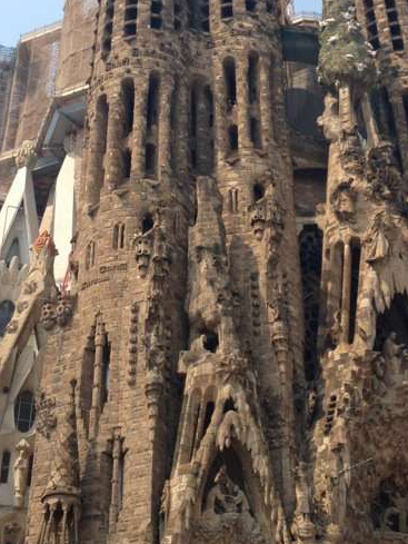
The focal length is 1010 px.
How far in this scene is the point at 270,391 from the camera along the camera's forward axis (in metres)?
23.7

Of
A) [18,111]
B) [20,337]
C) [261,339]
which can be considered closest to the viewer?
[261,339]

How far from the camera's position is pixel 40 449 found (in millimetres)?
23385

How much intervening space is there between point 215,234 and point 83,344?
4.28 metres

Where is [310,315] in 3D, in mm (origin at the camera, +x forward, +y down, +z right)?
(28876, 1221, 3042)

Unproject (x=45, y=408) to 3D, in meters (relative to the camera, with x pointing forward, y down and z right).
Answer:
(23.80, 3.15, -3.69)

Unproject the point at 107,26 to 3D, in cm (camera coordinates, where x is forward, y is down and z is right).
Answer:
(3008, -746, -295)

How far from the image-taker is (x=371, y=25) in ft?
115

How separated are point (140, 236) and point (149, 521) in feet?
22.7

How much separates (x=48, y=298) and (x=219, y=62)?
8904 millimetres

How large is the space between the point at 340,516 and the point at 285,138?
1150 cm

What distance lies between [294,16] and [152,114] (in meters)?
21.6

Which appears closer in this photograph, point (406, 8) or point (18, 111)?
point (406, 8)

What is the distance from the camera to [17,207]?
1522 inches

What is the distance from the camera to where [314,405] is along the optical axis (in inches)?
945

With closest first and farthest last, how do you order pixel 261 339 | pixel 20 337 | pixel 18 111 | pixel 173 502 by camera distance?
pixel 173 502
pixel 261 339
pixel 20 337
pixel 18 111

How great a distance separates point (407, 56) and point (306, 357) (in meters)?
12.2

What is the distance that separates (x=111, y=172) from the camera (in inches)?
1043

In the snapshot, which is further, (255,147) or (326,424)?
(255,147)

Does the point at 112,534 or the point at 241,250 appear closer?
the point at 112,534

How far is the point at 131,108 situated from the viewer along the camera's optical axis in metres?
28.1

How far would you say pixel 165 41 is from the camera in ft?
95.1

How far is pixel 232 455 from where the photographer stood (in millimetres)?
21941
